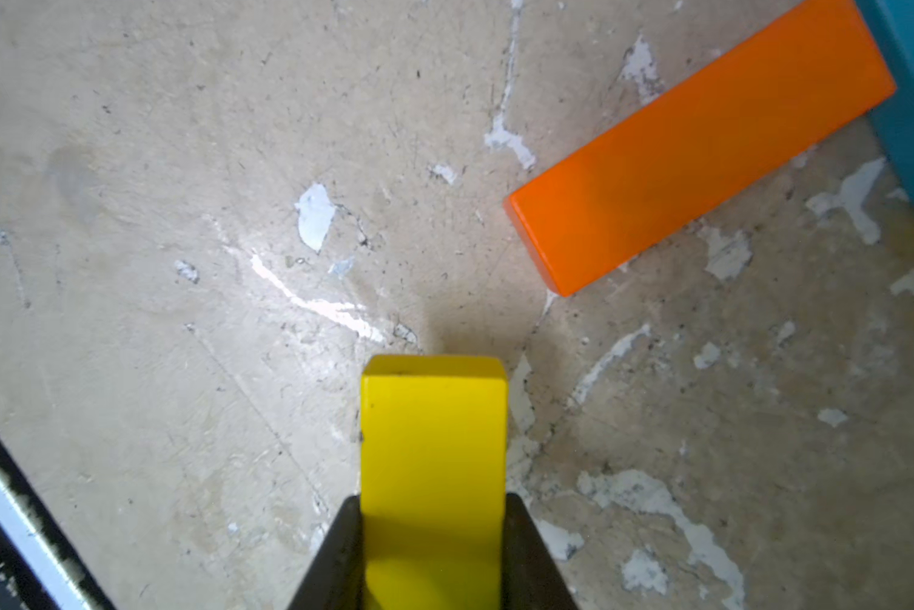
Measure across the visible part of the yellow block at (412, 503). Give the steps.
True span ≈ 2.9 cm
Endpoints: (361, 502), (504, 505)
Apparent span = sqrt((504 - 361)^2 + (505 - 502)^2) = 143 px
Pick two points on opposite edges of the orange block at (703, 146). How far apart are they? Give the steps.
True span ≈ 2.8 cm
Endpoints: (669, 91), (734, 194)
Apparent span = sqrt((734 - 669)^2 + (194 - 91)^2) = 122 px
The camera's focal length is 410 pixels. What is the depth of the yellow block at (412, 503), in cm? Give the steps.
Depth = focal length * true span / apparent span = 410 * 2.9 / 143 = 8.3 cm
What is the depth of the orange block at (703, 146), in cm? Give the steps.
Depth = focal length * true span / apparent span = 410 * 2.8 / 122 = 9.4 cm
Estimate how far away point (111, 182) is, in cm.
12.4
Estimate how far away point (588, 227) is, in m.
0.102
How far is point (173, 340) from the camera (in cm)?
12.7
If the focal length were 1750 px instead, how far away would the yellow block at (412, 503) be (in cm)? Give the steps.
Depth = focal length * true span / apparent span = 1750 * 2.9 / 143 = 35.5 cm
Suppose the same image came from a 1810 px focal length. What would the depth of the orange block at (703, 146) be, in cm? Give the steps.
Depth = focal length * true span / apparent span = 1810 * 2.8 / 122 = 41.5 cm
